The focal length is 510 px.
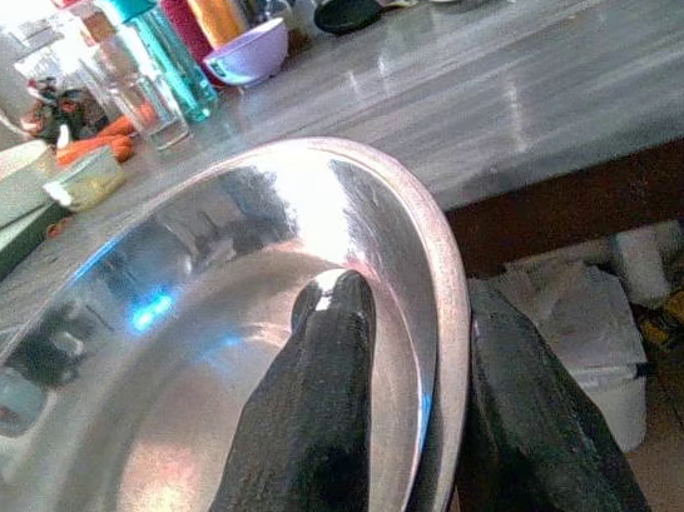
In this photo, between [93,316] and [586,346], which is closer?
[93,316]

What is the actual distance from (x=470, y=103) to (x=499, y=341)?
279mm

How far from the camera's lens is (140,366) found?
0.623 feet

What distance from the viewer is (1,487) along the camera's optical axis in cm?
16.5

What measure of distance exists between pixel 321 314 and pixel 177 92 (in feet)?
2.295

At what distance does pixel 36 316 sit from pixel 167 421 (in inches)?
2.66

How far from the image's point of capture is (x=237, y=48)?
0.753 metres

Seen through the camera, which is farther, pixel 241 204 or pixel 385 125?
pixel 385 125

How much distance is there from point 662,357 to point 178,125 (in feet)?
3.060

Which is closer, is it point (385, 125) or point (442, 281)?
point (442, 281)

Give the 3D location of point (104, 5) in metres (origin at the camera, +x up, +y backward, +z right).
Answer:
(0.314, -0.648, -0.297)

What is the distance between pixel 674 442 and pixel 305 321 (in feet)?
3.214

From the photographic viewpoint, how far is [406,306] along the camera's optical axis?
4.85 inches

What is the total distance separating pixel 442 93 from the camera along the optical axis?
1.165 feet

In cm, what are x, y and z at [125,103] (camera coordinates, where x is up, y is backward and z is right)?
(20.3, -68.5, -28.7)

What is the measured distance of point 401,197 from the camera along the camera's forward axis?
4.42 inches

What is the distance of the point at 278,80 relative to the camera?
72.2cm

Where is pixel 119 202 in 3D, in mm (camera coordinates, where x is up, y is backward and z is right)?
(63, -600, -259)

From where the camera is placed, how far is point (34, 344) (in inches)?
7.41

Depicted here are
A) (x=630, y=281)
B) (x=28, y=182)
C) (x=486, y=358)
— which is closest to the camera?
(x=486, y=358)

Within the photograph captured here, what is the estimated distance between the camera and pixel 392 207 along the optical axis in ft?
0.387

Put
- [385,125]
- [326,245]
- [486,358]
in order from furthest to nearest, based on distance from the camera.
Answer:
[385,125]
[326,245]
[486,358]

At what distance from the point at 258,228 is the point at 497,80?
0.226m
